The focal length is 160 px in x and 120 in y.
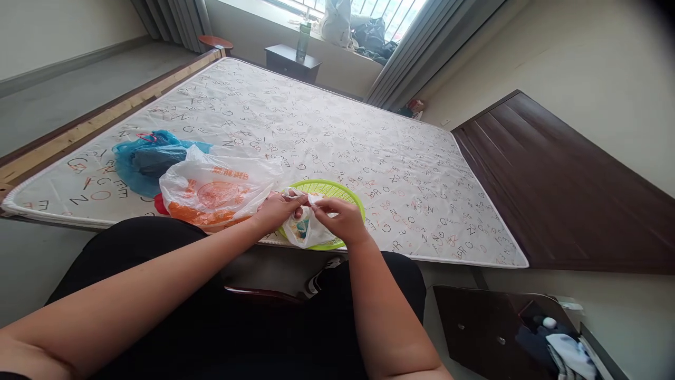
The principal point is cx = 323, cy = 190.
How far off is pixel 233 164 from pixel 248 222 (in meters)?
0.395

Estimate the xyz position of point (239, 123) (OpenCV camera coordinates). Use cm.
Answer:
(-41.9, -43.9, 81.2)

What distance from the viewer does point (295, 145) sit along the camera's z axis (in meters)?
0.849

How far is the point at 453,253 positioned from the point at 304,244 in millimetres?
830

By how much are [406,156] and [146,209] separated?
1.343 metres

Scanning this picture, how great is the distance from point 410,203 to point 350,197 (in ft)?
1.773

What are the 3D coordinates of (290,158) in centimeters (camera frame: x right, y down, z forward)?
(-16.4, -20.7, 79.0)

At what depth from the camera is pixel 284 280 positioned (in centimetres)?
81.8

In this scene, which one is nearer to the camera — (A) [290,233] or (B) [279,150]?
(A) [290,233]

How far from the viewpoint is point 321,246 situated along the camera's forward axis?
0.379 m

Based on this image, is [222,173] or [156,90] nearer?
[222,173]

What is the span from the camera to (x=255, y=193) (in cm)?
53.3

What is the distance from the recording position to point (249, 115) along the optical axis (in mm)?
868

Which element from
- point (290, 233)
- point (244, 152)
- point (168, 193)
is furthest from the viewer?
point (244, 152)

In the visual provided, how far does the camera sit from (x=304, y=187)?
499mm

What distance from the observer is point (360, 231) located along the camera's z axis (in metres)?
0.303

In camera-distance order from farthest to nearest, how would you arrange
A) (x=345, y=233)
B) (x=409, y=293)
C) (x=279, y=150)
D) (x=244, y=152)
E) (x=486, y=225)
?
(x=486, y=225)
(x=279, y=150)
(x=244, y=152)
(x=409, y=293)
(x=345, y=233)

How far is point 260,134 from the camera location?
0.818 metres

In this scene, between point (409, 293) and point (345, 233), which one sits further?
point (409, 293)

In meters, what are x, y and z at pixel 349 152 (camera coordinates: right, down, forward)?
(0.147, -0.296, 0.955)

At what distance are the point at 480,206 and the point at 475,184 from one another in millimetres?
251

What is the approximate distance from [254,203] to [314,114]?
0.899 meters

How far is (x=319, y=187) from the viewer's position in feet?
1.676
